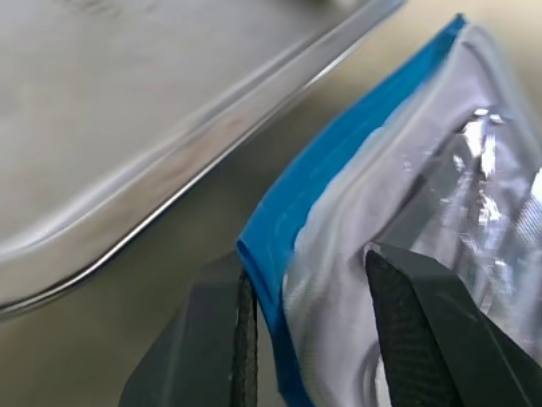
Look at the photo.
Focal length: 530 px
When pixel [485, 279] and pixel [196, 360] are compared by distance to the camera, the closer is pixel [196, 360].
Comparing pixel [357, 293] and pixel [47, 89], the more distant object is pixel [47, 89].
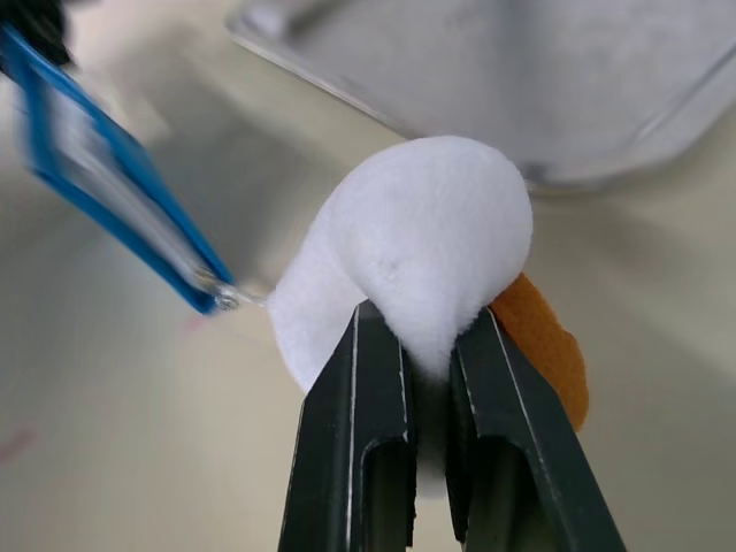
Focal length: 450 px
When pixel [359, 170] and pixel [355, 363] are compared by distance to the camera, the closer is pixel [355, 363].
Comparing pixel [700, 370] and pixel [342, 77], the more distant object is pixel [342, 77].
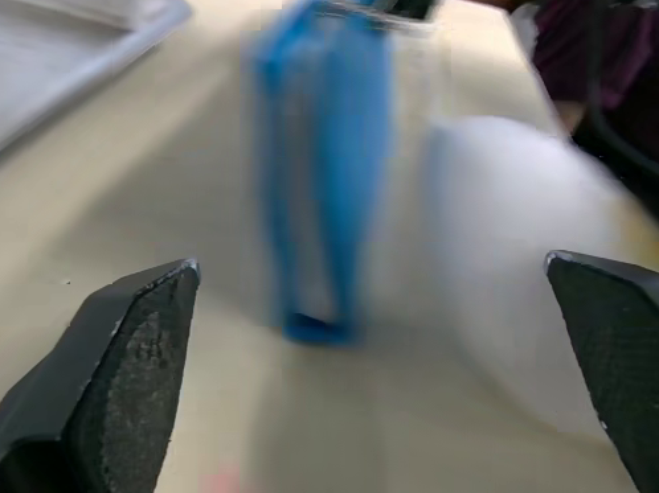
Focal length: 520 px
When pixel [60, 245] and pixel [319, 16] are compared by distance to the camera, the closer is pixel [319, 16].
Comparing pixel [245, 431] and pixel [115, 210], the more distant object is pixel [115, 210].
